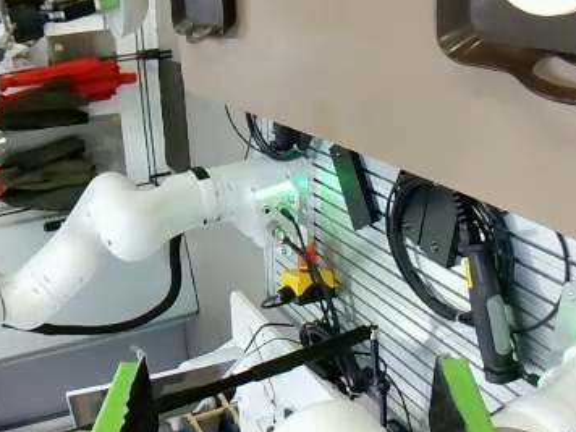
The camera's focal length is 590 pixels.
1. The spot at (364,228) and the spot at (348,28): which one is nearer to the camera?
The spot at (348,28)
2. How far is it from the spot at (16,400) over to the spot at (243,254) (m)?
2.61 metres
3. So how far away from us is the spot at (243,254) in this picture (m)?
3.48 metres
